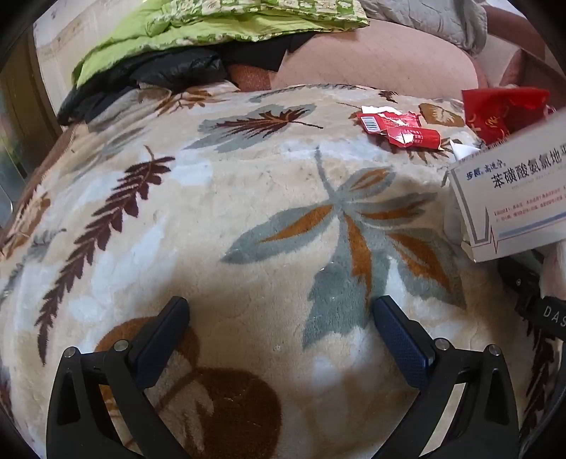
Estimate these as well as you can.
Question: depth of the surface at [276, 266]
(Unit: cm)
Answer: About 12 cm from the camera.

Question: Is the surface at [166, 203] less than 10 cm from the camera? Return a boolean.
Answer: False

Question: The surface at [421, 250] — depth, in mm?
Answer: Roughly 121 mm from the viewpoint.

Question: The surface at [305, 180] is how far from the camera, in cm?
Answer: Roughly 16 cm from the viewpoint.

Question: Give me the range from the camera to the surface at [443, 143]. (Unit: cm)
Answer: Around 20 cm.

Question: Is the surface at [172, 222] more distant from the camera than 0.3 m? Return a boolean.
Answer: False

